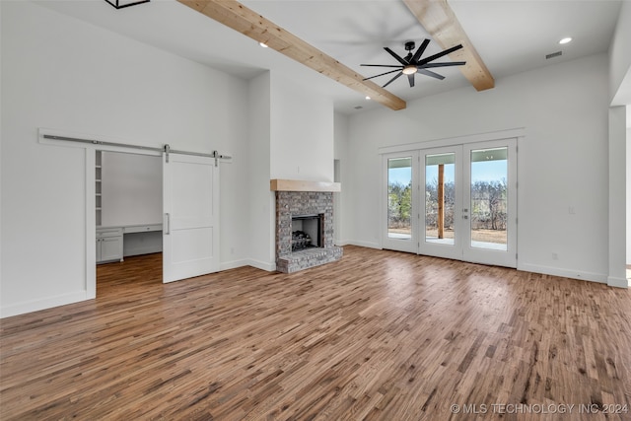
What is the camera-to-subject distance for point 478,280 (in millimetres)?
4652

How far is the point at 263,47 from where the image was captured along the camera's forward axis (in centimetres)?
438

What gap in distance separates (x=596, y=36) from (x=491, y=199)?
111 inches

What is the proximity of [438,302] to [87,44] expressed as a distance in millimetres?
5788

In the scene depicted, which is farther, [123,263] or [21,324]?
[123,263]

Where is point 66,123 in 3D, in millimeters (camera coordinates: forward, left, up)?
(3609, 3214, 1120)

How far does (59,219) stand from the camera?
3566 mm

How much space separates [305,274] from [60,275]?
3.42m

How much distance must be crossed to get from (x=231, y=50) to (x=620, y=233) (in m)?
6.68

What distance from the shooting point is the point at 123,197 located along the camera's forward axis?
21.6ft

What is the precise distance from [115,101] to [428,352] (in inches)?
198

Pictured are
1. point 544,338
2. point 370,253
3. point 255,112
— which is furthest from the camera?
point 370,253

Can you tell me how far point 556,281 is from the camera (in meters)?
4.60

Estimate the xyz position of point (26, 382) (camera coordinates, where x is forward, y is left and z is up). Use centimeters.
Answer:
(210, 218, -129)

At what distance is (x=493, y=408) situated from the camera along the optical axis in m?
1.81

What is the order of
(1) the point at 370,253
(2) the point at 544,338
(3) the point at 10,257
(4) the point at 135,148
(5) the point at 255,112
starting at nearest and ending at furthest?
(2) the point at 544,338
(3) the point at 10,257
(4) the point at 135,148
(5) the point at 255,112
(1) the point at 370,253

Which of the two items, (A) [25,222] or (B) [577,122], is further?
(B) [577,122]

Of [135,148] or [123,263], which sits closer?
[135,148]

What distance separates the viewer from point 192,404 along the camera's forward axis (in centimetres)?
185

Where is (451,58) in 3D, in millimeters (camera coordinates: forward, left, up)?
(4461, -2163, 2423)

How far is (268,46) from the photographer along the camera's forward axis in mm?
4062

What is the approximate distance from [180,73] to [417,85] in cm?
454

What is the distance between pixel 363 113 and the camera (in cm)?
767
